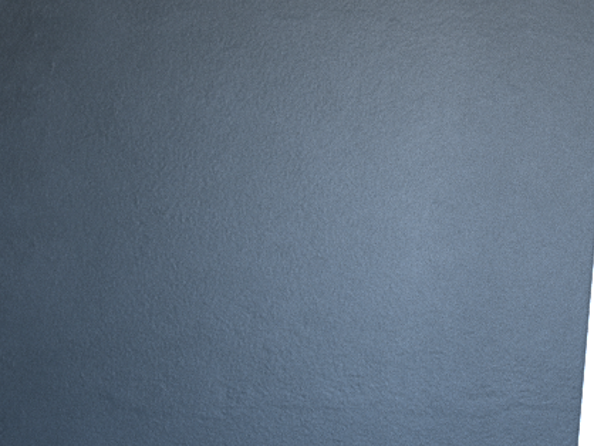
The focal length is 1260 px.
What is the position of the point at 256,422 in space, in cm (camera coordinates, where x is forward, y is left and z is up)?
(345, 11, -55)

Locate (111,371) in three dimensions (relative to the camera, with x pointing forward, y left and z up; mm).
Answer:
(3516, 505, -409)

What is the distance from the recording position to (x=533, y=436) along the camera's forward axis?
336 cm

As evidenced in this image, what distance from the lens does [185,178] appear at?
3.55 m

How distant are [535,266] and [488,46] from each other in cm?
62

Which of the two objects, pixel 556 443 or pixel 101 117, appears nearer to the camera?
pixel 556 443

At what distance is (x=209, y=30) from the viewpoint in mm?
3587

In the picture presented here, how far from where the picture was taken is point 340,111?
11.5 ft

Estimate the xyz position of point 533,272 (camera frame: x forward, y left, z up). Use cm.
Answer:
(341, -65, -13)

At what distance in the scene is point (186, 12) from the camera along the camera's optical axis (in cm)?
360

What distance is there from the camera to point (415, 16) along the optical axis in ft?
11.6

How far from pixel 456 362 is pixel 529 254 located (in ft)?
1.17

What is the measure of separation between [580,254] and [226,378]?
1028mm

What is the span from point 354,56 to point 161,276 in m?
0.81

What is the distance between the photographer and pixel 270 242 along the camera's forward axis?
3.50m

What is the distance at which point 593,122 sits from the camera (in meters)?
3.43

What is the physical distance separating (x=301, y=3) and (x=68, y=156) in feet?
2.52

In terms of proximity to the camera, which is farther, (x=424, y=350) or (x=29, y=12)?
(x=29, y=12)

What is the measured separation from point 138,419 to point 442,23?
1.37m

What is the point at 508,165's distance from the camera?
3446mm
